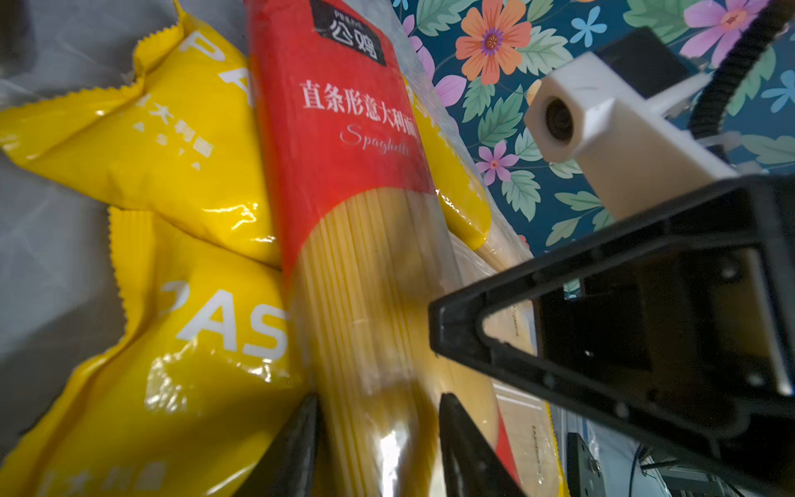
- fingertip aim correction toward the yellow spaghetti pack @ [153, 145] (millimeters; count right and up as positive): (-67, 77)
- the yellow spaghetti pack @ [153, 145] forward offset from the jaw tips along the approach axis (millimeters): 27
